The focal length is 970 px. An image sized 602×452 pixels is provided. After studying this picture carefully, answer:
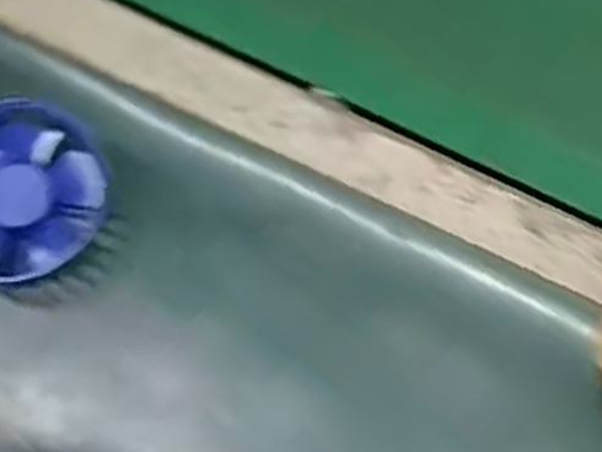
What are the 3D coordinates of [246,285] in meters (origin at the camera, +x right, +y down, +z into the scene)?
(-0.027, 0.029, 0.471)

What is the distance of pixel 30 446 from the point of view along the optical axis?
1.465ft

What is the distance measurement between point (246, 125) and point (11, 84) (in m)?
0.12

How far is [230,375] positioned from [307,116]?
13.7 cm

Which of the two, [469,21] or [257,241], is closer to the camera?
[257,241]

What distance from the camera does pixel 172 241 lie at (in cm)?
47.9

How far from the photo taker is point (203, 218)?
1.574 ft

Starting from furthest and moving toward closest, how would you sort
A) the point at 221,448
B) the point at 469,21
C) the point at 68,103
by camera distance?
the point at 469,21, the point at 68,103, the point at 221,448

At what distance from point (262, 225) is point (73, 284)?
9.7cm

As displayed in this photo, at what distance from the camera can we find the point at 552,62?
26.04 inches

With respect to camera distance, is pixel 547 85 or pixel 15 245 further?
pixel 547 85

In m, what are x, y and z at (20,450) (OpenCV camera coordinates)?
(-0.128, 0.103, 0.445)

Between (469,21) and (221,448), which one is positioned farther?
(469,21)

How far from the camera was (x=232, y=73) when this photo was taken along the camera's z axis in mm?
508

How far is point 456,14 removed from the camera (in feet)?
2.06

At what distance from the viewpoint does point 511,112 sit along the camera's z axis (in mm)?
673

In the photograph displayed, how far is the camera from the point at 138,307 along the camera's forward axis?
1.556 feet

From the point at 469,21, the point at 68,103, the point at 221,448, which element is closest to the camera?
the point at 221,448

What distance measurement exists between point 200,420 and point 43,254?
0.11 metres

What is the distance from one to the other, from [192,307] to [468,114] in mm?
282

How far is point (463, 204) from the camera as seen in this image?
1.570 feet

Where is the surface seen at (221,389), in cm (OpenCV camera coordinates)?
(-3.7, 7.7, 45.8)

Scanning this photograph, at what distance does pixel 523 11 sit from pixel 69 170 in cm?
33.0
